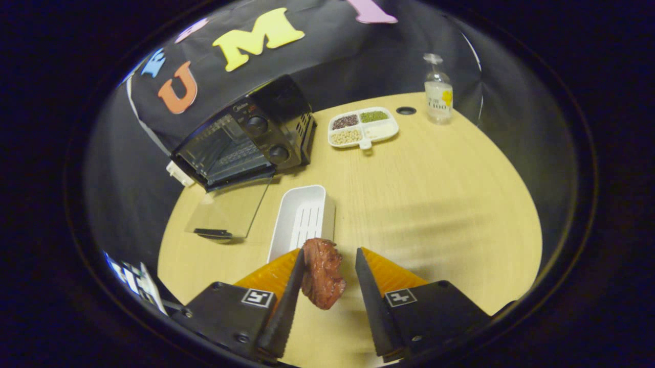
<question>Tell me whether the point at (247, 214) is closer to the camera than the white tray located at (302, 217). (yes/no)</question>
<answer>No.</answer>
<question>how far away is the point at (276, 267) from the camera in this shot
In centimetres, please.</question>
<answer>Its depth is about 10.4 centimetres.</answer>
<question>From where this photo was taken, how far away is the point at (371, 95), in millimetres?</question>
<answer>About 539 millimetres from the camera.</answer>
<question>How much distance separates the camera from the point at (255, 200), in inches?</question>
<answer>Approximately 13.2 inches.</answer>
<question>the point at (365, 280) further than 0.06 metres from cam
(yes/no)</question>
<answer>Yes.</answer>
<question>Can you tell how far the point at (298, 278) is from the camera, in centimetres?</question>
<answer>I'd say 9.8 centimetres.</answer>
